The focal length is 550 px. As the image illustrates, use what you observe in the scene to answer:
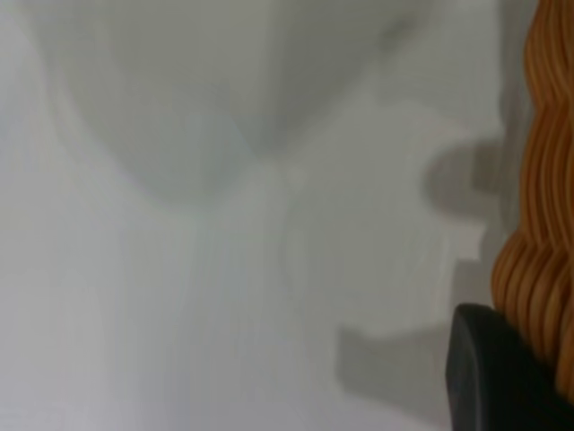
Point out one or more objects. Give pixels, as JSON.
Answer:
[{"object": "outer wicker", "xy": [538, 233]}]

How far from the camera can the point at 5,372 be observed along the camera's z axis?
283 millimetres

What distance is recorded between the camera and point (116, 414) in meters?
0.263

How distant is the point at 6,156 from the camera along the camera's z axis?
0.900ft

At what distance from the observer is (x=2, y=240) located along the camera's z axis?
280mm

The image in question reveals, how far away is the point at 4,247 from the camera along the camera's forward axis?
0.279 meters

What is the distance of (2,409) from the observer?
28.5 centimetres

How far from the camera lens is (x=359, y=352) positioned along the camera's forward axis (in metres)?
0.217

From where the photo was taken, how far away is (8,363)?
283mm
